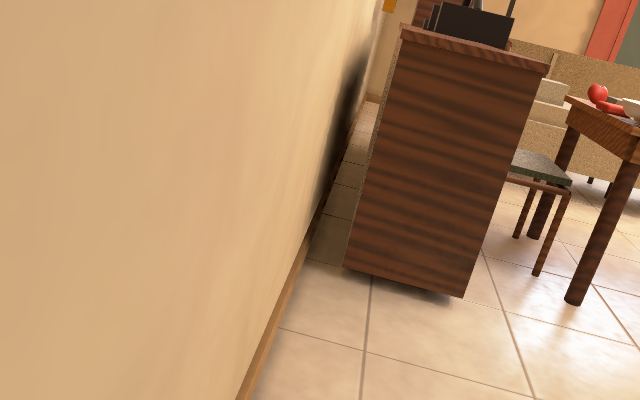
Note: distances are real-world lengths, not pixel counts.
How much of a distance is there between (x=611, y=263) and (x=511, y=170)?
3.157 ft

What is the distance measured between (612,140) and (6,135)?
2342 mm

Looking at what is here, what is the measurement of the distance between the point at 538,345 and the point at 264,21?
5.490ft

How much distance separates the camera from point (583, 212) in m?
3.66

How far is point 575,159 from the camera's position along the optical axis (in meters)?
3.66

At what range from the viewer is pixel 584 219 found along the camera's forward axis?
3499mm

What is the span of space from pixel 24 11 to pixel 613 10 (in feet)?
20.12

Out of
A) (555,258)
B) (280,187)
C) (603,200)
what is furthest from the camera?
(603,200)

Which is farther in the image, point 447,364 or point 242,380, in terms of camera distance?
point 447,364

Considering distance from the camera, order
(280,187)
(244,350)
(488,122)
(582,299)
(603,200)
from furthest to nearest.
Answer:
(603,200)
(582,299)
(488,122)
(244,350)
(280,187)

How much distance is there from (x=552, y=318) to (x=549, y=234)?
16.70 inches

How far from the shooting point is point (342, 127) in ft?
9.14

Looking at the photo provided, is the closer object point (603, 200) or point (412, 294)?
point (412, 294)

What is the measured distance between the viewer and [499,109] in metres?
1.74

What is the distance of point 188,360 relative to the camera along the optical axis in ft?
2.03

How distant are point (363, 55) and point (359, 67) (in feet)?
0.46

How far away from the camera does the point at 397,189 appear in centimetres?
186.1

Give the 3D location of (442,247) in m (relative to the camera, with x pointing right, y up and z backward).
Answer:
(0.420, -0.163, -1.904)

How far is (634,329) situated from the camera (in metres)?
2.16

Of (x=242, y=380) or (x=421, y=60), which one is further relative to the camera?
(x=421, y=60)

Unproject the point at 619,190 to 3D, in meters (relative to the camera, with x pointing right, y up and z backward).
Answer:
(1.120, 0.036, -2.076)

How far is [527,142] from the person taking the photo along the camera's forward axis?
3.66m

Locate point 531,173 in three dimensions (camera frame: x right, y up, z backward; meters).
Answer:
(0.880, 0.110, -2.312)
